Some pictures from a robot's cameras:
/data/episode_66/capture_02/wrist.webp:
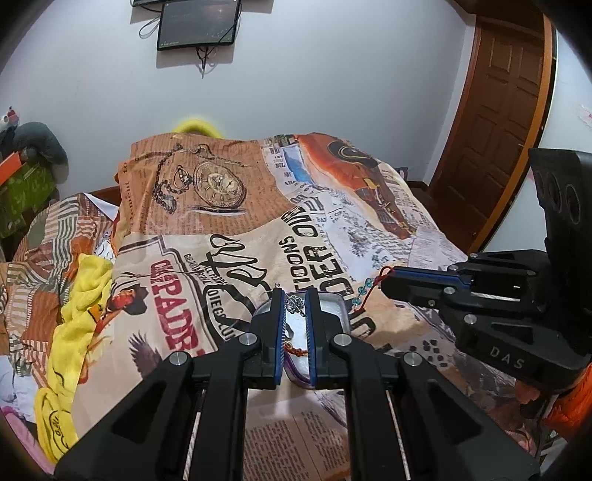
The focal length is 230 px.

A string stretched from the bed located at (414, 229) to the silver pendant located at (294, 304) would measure 34 cm.
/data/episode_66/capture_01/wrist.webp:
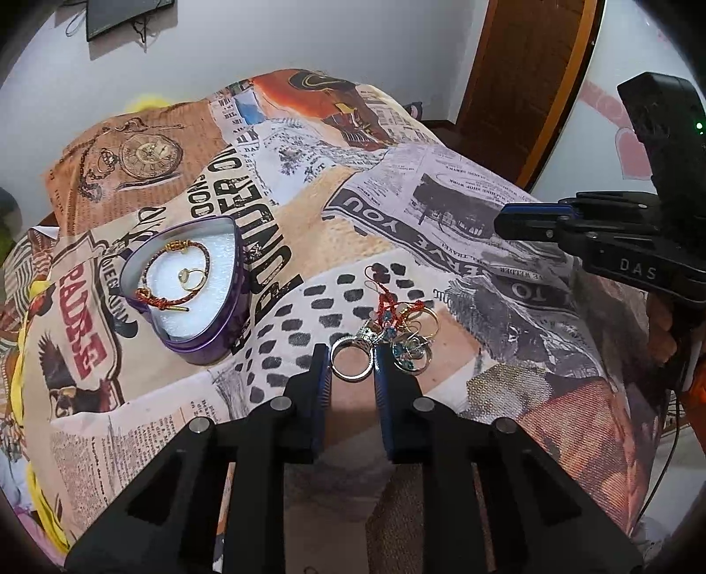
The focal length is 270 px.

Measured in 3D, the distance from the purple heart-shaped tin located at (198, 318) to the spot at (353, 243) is 11 cm.
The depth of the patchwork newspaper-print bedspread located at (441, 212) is 24 cm.
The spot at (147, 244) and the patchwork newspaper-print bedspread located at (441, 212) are 25 cm apart.
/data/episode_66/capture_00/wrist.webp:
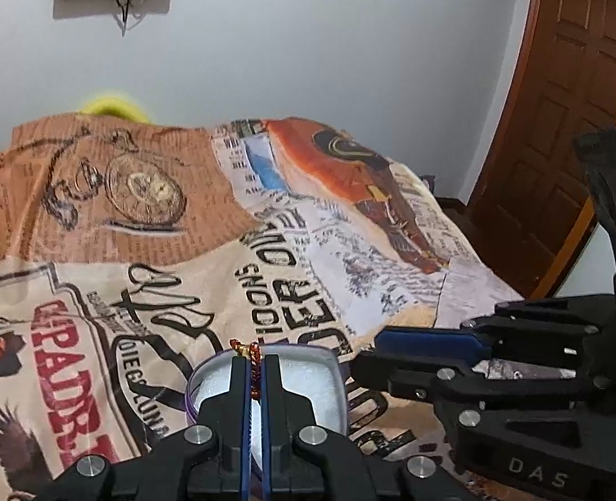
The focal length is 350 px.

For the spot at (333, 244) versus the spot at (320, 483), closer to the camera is the spot at (320, 483).
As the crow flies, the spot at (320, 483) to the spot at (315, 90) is 150 cm.
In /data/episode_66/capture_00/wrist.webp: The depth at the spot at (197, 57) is 109 cm.
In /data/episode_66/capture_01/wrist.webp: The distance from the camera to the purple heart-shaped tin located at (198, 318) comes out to 14 cm.
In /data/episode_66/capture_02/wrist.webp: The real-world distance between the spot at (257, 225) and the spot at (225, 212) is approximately 7 cm.
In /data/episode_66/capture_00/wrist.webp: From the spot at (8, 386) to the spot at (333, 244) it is 32 cm.
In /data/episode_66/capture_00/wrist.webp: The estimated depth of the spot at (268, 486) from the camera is 6 cm.
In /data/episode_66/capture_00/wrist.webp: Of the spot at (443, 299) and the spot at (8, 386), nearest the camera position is the spot at (8, 386).
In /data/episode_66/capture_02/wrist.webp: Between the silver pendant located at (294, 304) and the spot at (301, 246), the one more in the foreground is the silver pendant located at (294, 304).
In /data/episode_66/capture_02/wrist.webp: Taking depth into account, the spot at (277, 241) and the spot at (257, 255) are 4 cm apart.
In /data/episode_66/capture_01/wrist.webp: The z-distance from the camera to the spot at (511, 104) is 130 cm.
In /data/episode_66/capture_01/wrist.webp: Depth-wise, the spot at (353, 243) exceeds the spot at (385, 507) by 9 cm.
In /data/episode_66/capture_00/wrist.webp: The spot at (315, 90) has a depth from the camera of 138 cm.
